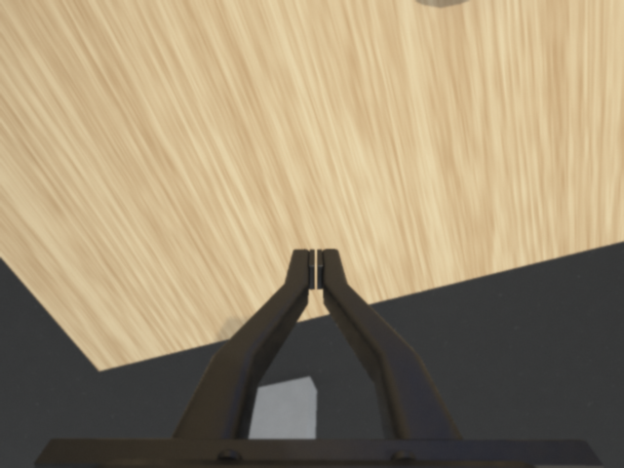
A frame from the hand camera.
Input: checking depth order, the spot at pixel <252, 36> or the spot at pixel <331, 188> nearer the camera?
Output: spot at pixel <252, 36>
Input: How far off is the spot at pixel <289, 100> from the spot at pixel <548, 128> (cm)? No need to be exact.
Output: 16
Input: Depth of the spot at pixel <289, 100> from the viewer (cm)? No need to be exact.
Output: 22
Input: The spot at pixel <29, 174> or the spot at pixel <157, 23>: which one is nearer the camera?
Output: spot at pixel <157, 23>
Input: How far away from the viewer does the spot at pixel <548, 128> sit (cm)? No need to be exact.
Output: 22
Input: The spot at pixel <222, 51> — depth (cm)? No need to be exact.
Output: 21
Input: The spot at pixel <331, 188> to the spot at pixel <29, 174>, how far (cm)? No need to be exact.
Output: 21
